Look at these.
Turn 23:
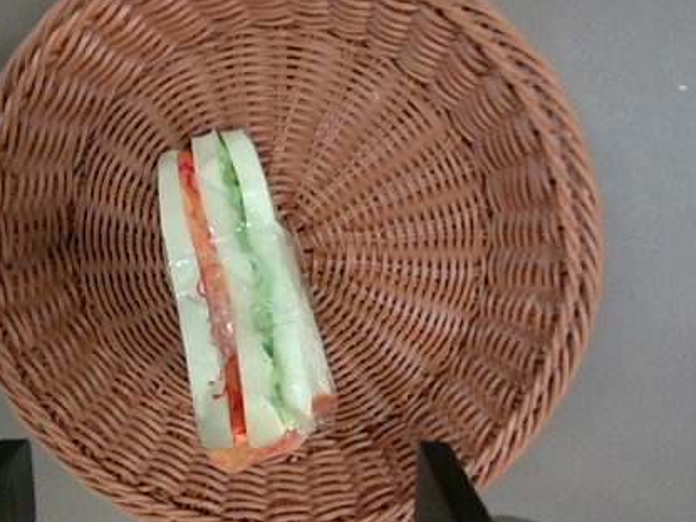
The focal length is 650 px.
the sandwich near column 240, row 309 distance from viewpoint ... 25.3 cm
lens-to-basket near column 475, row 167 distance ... 32.4 cm
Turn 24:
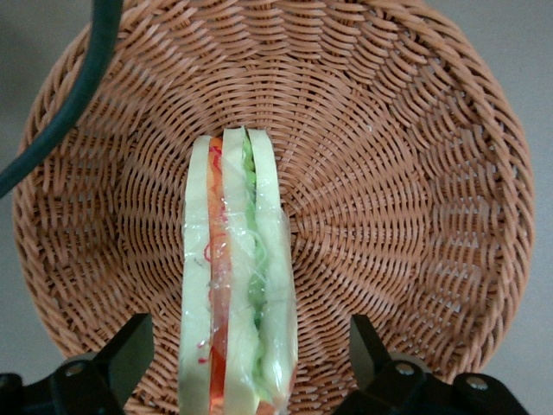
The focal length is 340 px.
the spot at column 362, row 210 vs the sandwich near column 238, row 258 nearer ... the sandwich near column 238, row 258
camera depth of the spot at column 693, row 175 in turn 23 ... 34.0 cm
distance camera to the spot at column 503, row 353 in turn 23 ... 32.3 cm
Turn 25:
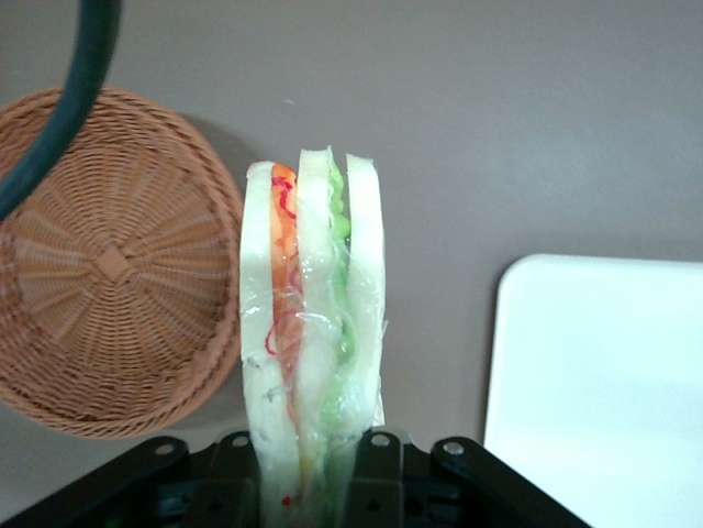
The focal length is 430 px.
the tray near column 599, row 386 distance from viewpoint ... 36.0 cm
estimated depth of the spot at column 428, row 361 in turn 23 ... 34.5 cm
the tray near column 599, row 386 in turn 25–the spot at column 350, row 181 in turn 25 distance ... 31.5 cm
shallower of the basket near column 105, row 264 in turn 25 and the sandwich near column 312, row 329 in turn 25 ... the sandwich
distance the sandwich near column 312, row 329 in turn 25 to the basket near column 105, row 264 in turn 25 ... 33.5 cm
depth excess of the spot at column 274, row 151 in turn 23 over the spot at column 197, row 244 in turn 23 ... 4.9 cm
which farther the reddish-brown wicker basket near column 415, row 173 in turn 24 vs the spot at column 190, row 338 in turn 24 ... the reddish-brown wicker basket near column 415, row 173 in turn 24
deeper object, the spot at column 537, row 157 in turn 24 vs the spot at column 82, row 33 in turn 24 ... the spot at column 537, row 157 in turn 24
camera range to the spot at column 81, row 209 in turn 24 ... 22.0 cm
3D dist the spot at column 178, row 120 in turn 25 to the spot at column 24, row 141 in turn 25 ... 15.2 cm
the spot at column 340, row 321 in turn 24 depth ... 23.7 cm
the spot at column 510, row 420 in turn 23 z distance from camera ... 30.5 cm
